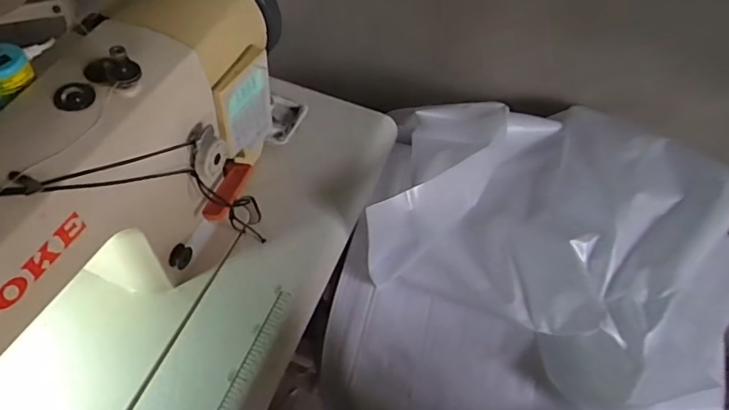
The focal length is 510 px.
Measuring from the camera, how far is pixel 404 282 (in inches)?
30.00

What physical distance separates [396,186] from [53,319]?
0.564 metres

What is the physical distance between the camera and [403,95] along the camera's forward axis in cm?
127.2

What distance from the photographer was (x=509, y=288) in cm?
73.6

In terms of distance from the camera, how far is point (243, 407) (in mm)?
472

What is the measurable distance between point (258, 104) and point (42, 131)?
23.2cm

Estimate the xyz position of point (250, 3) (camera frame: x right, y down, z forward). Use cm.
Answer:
(-11.6, -20.4, 52.2)

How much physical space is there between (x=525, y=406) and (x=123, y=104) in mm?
638

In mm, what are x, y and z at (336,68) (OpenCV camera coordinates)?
(-75, -352, 1341)

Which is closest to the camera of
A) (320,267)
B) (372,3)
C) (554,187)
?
(320,267)

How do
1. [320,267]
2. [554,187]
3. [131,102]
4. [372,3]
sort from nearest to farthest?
[131,102] < [320,267] < [554,187] < [372,3]

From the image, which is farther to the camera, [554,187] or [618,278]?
[554,187]

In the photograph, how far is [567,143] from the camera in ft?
2.884

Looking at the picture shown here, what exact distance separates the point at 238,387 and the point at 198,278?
0.128m

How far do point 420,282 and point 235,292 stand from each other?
314 mm

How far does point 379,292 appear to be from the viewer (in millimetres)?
764

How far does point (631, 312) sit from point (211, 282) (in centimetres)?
57.1

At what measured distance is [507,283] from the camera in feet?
2.424

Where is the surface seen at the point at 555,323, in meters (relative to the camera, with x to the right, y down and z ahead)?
(0.261, 0.164, 0.709)

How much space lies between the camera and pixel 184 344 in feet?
1.618

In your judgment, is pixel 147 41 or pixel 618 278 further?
pixel 618 278

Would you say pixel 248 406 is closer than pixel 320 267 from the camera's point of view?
Yes

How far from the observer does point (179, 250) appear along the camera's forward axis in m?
0.507
